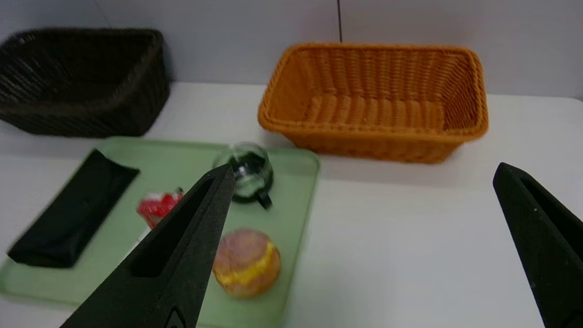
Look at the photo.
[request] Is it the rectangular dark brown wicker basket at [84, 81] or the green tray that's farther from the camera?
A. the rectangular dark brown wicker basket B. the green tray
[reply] A. the rectangular dark brown wicker basket
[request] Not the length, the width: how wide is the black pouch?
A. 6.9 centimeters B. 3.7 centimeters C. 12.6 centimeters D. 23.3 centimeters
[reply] A. 6.9 centimeters
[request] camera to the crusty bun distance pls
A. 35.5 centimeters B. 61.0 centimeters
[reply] A. 35.5 centimeters
